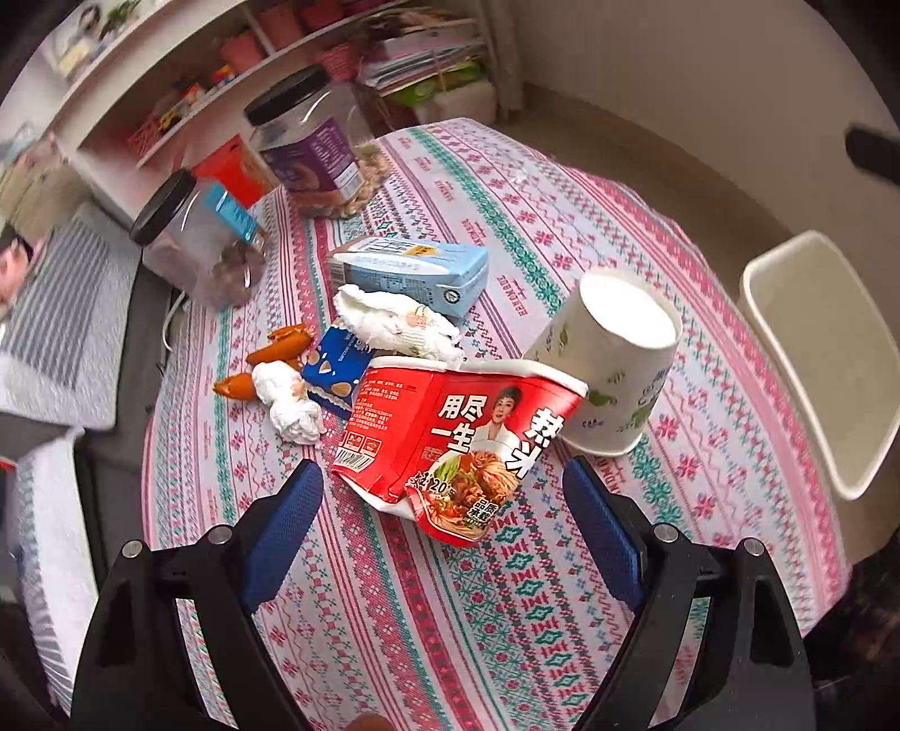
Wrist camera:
After rotating the image 180 degrees, does the crushed red noodle cup at (450,433) appear to the left of the upturned paper cup at (613,366)?
A) yes B) no
Answer:
B) no
Which way should the wrist camera pan, left or right, to bring the upturned paper cup at (613,366) to the middle of the image?
A) left B) right
Answer:
B) right
